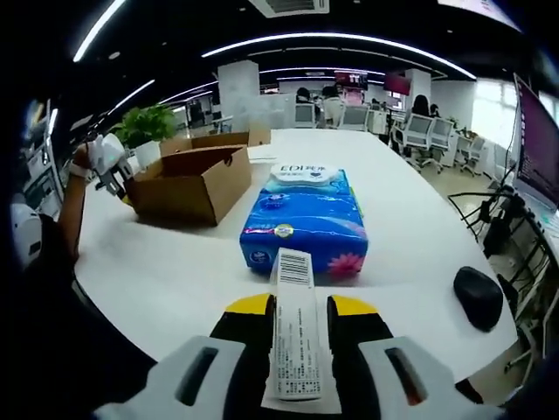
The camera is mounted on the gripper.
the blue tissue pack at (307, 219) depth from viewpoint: 7.8 in
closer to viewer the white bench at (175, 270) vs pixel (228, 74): the white bench at (175, 270)
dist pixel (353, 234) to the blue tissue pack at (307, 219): 2.0 in
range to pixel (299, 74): 179.0 in
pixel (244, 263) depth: 8.9 in
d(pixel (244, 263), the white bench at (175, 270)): 4.1 in
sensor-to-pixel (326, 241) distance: 7.0 in
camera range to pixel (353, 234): 7.0 in
